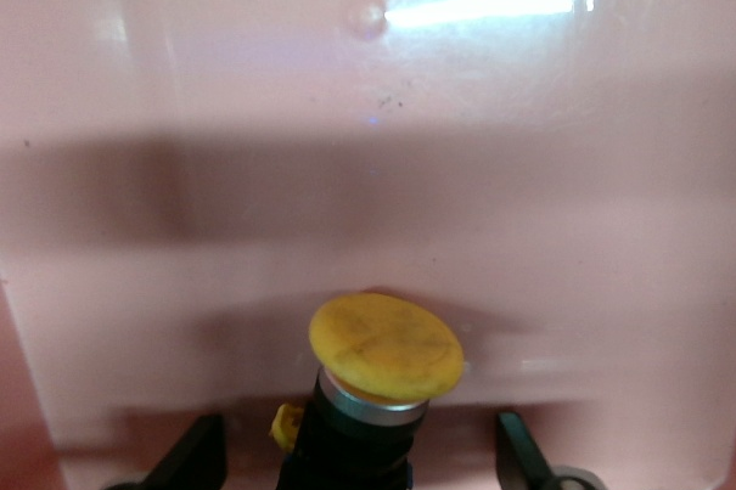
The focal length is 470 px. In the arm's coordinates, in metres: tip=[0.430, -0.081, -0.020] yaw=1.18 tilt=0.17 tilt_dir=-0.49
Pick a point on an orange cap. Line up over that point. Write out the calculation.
Orange cap: at (386, 348)
Where the gripper would land: (361, 426)
Error right in the picture ≈ 0.010 m
Error up in the picture ≈ 0.047 m
Picture right, in the arm's axes = (cos(yaw), sin(yaw)) = (cos(1.18), sin(1.18)) = (0.381, 0.925)
Picture up, in the arm's axes = (-sin(yaw), cos(yaw)) = (-0.925, 0.381)
Move = error right * picture right + error up * picture up = 0.010 * (0.381, 0.925) + 0.047 * (-0.925, 0.381) = (-0.040, 0.027) m
Target = tip + move = (0.430, -0.081) + (-0.040, 0.027) = (0.390, -0.054) m
Length of the move = sqrt((-0.040)^2 + 0.027^2) = 0.048 m
Lined up before moving (within 0.02 m)? 0.048 >= 0.02, so no
